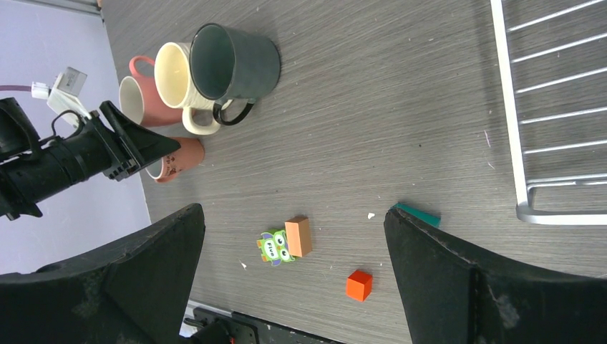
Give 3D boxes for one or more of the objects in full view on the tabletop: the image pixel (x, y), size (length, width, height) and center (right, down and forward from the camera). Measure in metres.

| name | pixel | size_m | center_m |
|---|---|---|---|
| orange cube | [358, 287] | [0.027, 0.026, 0.026] | [0.074, 0.143, 0.394] |
| tan wooden block | [298, 239] | [0.052, 0.025, 0.025] | [-0.005, 0.090, 0.442] |
| dark green mug | [226, 64] | [0.109, 0.093, 0.087] | [-0.088, -0.130, 0.416] |

